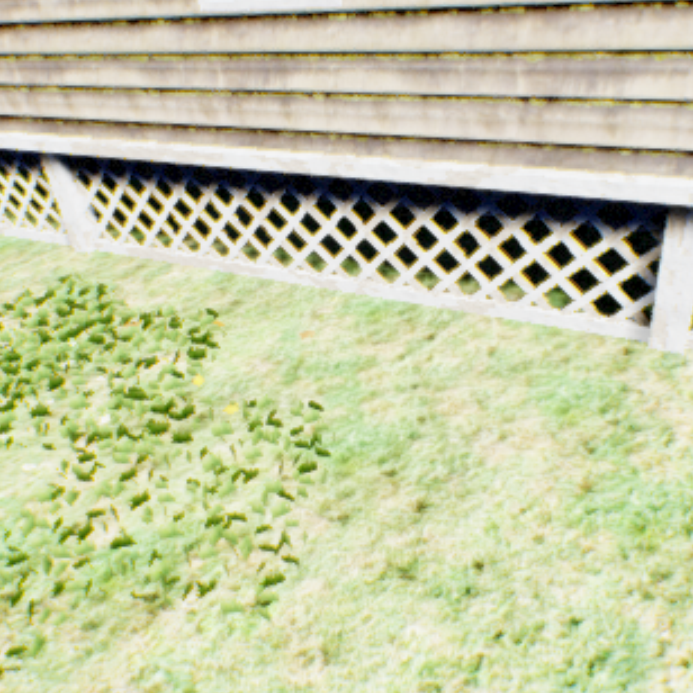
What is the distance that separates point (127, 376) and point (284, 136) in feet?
6.32

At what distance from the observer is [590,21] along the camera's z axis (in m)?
3.63

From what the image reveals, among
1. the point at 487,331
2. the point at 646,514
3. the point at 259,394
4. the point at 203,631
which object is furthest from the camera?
the point at 487,331

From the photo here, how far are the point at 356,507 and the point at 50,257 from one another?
14.5 feet

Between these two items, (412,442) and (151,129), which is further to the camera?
(151,129)

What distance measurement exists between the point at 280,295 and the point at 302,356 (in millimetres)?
890

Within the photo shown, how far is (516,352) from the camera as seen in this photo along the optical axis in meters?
4.55

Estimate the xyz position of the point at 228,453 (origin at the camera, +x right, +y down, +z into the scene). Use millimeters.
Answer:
(-668, 608, 4043)

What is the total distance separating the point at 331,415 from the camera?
4226mm

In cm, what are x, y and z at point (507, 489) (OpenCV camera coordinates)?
(80, 72, 358)

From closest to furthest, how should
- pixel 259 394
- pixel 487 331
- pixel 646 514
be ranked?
1. pixel 646 514
2. pixel 259 394
3. pixel 487 331

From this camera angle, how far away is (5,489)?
4.00 meters

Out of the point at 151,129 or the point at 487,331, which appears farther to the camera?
the point at 151,129

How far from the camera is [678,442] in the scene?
3721 mm

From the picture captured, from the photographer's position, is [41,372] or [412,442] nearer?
[412,442]

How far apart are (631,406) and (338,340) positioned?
6.22 feet

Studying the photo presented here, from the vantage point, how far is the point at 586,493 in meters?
3.49

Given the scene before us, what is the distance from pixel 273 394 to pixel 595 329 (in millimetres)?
2084

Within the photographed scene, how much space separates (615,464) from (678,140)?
169 centimetres

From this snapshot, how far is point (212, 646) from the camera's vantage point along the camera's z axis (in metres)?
3.01

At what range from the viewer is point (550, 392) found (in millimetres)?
4171

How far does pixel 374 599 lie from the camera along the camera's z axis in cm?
312

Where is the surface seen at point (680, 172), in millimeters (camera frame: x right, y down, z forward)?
(1746, -907, 3798)
